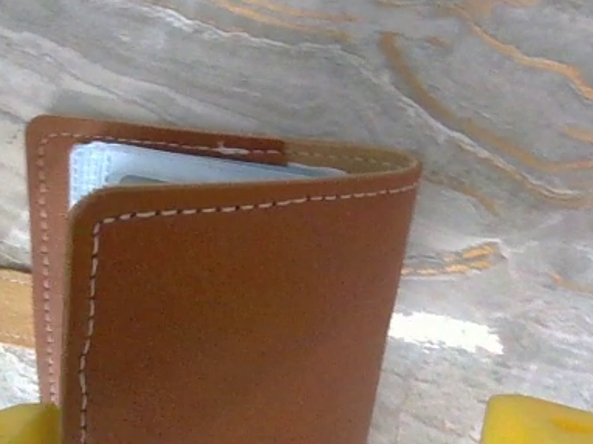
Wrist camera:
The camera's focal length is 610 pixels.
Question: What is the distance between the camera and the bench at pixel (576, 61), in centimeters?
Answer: 11.5

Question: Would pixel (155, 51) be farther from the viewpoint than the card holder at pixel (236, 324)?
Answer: yes

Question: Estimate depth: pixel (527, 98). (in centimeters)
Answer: 11.9

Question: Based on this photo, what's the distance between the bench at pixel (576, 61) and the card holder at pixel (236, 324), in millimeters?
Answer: 81

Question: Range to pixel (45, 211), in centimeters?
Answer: 14.0

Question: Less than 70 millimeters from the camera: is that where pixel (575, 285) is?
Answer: no

